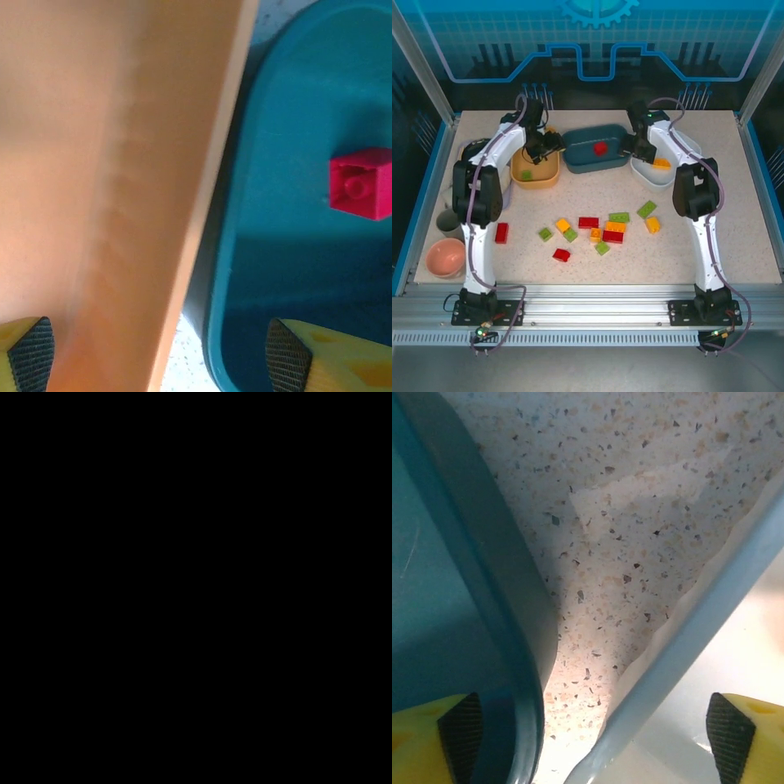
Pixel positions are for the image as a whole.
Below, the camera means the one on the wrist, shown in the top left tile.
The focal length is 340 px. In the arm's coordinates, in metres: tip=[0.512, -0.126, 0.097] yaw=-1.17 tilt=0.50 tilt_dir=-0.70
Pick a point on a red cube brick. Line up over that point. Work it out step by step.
Red cube brick: pixel (375, 182)
Spot straight below the gripper: (89, 247)
Offset right in the picture ~ 0.151 m
Offset up in the picture ~ 0.025 m
Picture right, in the arm's axes = (cos(yaw), sin(yaw)) = (cos(-1.17), sin(-1.17)) = (0.390, -0.921)
Picture up, in the arm's axes = (-sin(yaw), cos(yaw)) = (0.921, 0.390)
Move = offset right * picture right + offset up * picture up = 0.151 * (0.390, -0.921) + 0.025 * (0.921, 0.390) = (0.082, -0.129) m
New position = tip + move = (0.512, -0.126) + (0.082, -0.129) = (0.594, -0.255) m
Distance to move = sqrt(0.082**2 + (-0.129)**2) = 0.153 m
Lined up before moving (within 0.02 m)? 0.153 >= 0.02, so no
